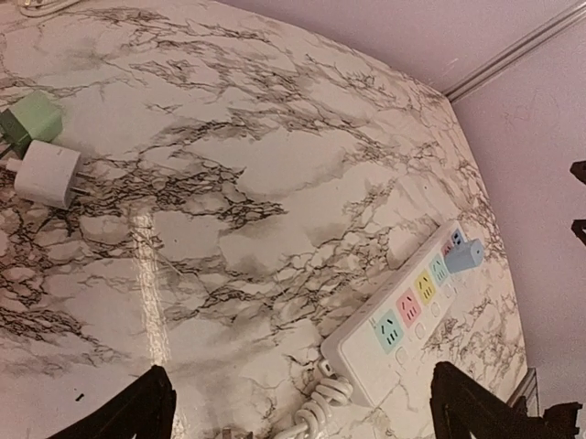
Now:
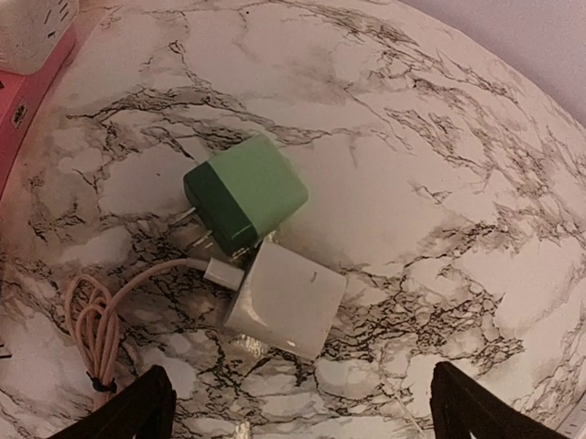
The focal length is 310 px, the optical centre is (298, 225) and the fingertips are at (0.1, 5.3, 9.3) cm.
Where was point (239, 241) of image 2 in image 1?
[22, 144]
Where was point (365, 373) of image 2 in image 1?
[116, 224]
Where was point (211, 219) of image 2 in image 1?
[8, 136]
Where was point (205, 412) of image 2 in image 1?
[14, 263]
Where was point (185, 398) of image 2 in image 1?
[2, 255]
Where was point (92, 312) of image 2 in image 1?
out of view
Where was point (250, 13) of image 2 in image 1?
[45, 25]
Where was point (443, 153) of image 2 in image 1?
[176, 82]
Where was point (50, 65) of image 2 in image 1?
out of view
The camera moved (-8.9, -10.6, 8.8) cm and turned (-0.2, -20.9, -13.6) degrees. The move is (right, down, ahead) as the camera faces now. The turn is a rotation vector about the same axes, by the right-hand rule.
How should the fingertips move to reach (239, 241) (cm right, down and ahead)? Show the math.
Same point in image 1: (22, 144)
Lens distortion: too large to triangulate
Estimated depth ≈ 12.8 cm
Right of the camera = (x - centre x) × depth / focal length = (239 - 298) × 12.8 / 310 = -2.4 cm
Down from the camera = (y - centre y) × depth / focal length = (241 - 225) × 12.8 / 310 = 0.7 cm
Offset = (right, down, depth) - fingertips = (-2.4, 0.7, 12.8) - (0.1, 5.3, 9.3) = (-2.5, -4.6, 3.5) cm
Between the fingers? no
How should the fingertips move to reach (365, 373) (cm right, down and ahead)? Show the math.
Same point in image 1: (116, 224)
Lens distortion: too large to triangulate
Estimated depth ≈ 15.5 cm
Right of the camera ≈ 3.7 cm
Down from the camera ≈ 8.2 cm
Offset = (right, down, depth) - fingertips = (3.7, 8.2, 15.5) - (0.1, 5.3, 9.3) = (3.6, 2.9, 6.2) cm
Between the fingers? no
